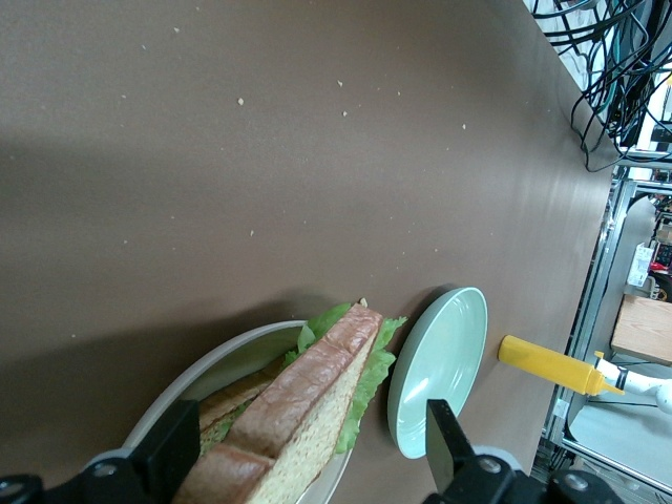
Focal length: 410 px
### gripper to the plate at pixel (201, 372): go left or go right?
Left.

### left/right distance from the fingertips to the top slice at pixel (306, 411)
3 millimeters left.

